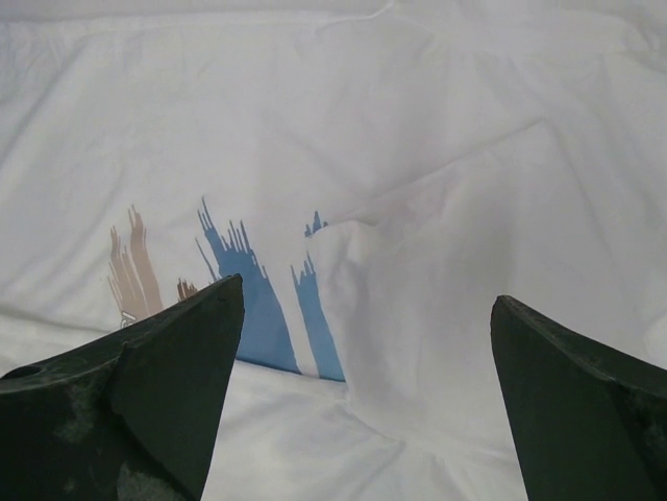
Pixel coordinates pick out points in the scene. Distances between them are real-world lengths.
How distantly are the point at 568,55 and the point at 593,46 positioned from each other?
0.042 feet

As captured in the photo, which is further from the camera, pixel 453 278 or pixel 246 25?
pixel 246 25

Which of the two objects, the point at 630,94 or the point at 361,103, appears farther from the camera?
the point at 361,103

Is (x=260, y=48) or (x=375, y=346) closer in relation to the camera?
(x=375, y=346)

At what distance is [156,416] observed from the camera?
0.095 metres

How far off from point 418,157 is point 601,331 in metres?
0.137

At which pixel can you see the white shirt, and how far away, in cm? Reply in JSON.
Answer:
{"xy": [448, 157], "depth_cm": 25.3}

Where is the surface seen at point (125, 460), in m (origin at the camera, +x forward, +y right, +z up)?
(0.084, -0.037, -0.038)

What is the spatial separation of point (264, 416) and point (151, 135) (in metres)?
0.208

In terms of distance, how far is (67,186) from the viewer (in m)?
0.355

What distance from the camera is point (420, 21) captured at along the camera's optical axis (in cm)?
25.8

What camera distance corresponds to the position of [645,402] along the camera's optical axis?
61 mm

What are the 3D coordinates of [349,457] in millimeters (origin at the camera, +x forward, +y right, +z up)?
(275, 10, -127)

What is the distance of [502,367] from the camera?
131 mm

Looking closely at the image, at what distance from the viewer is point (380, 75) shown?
0.876ft

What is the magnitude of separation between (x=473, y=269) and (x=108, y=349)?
0.649 ft

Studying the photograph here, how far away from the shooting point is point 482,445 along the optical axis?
246mm

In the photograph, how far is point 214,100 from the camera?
0.309 meters
